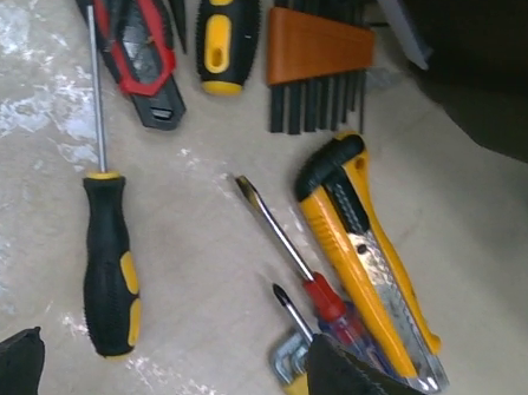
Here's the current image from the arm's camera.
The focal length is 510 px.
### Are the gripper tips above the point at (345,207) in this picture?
No.

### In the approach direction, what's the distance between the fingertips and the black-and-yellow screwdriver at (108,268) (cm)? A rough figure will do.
6 cm.

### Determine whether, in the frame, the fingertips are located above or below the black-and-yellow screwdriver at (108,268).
Below.

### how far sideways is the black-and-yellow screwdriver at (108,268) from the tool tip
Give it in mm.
32 mm to the left.

